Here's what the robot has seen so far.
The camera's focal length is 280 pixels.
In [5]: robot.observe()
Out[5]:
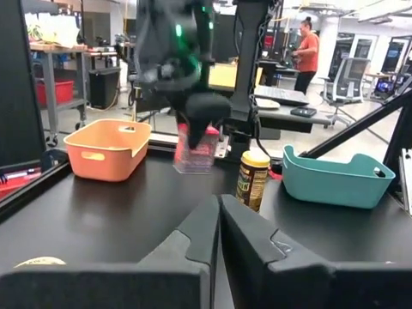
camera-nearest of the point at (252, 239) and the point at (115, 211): The point at (252, 239)
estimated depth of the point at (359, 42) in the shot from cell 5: 382.9 cm
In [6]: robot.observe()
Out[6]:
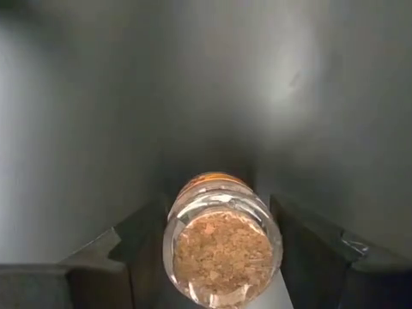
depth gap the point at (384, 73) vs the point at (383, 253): 8.2 cm
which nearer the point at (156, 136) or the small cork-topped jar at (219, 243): The small cork-topped jar at (219, 243)
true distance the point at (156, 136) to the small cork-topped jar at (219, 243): 9.1 cm
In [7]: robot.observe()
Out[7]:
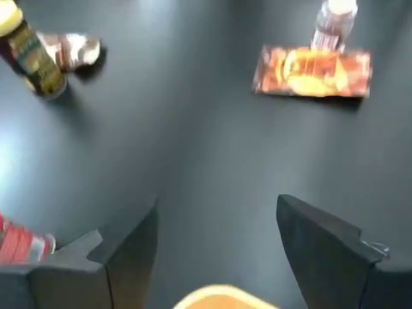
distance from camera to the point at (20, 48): 30.1 cm
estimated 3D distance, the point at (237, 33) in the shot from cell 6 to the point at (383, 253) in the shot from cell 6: 12.7 cm
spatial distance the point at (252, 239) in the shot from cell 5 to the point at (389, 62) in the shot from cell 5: 469.0 cm
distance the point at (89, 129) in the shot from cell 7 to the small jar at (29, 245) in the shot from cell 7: 14.8 cm
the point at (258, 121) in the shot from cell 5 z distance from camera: 67.6 cm
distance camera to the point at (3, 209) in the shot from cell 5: 43.0 cm
